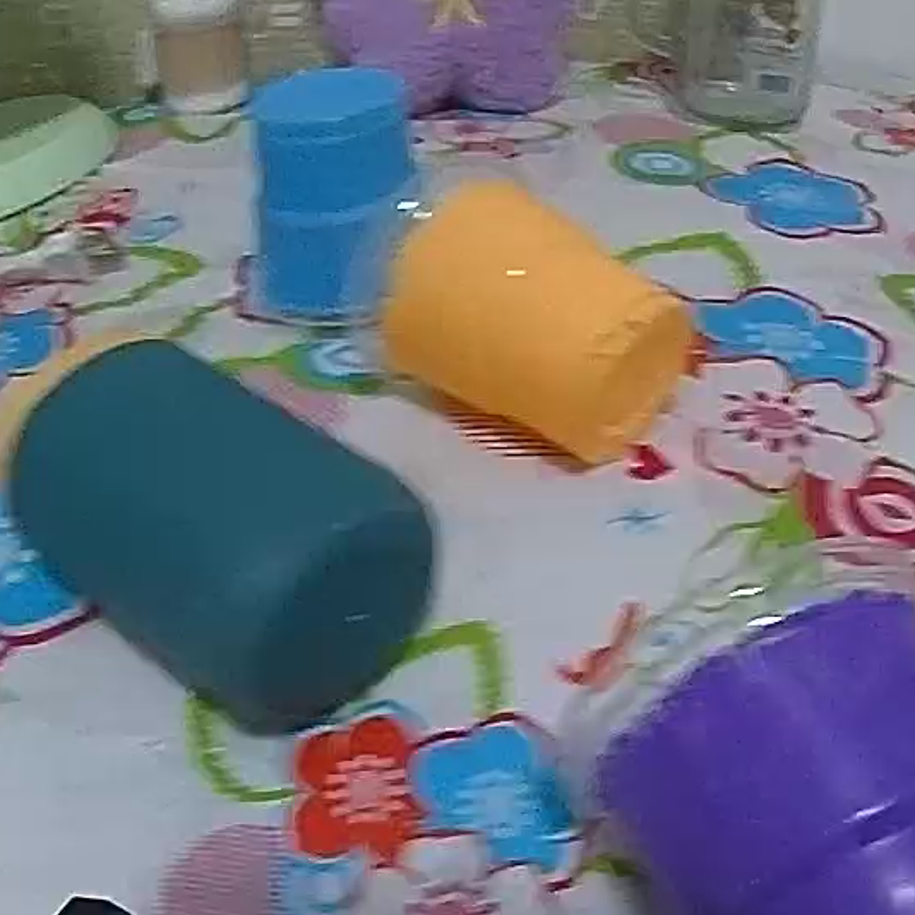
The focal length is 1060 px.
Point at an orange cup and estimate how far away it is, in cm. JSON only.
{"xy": [506, 310], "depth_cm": 27.8}
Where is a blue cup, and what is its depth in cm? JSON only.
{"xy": [334, 156], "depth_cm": 31.3}
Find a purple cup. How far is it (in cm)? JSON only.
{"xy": [802, 799], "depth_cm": 15.3}
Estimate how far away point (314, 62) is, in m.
0.581
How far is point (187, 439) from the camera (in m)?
0.223
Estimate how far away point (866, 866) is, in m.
0.150
